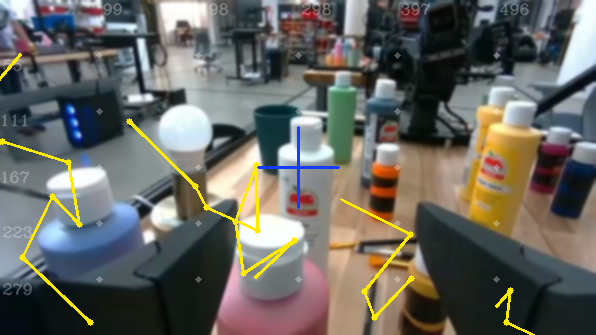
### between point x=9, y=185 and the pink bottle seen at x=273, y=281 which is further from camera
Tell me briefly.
Point x=9, y=185 lies farther out.

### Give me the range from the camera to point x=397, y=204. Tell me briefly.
Close to 0.40 m.

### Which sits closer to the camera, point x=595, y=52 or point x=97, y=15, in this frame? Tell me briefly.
Closer: point x=595, y=52

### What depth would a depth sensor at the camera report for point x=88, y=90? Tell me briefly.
About 2.93 m.

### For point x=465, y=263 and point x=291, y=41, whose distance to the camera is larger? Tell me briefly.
Point x=291, y=41, I'd say.

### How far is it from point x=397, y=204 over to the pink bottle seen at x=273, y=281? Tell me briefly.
Just about 0.30 m.

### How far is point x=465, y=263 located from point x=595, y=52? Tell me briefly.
approx 3.47 m

